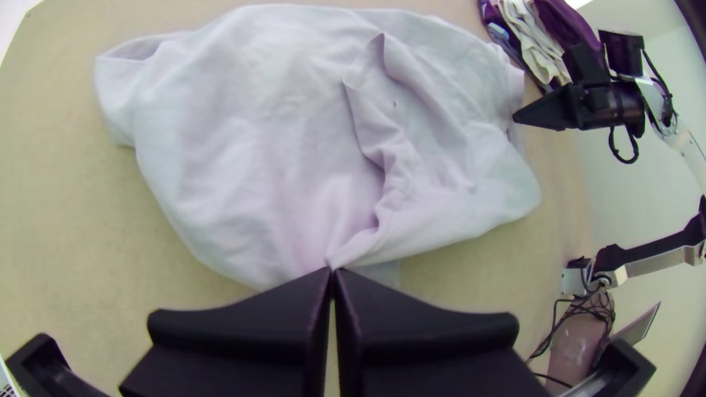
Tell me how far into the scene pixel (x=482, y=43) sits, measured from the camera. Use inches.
10.7
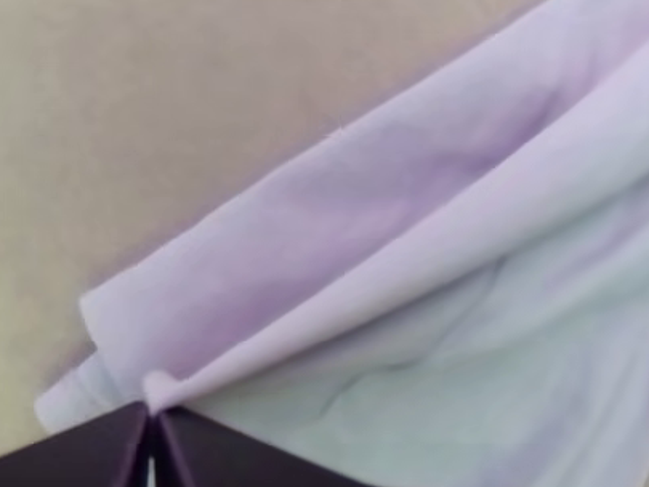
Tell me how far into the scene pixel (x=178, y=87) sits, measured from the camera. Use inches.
6.7
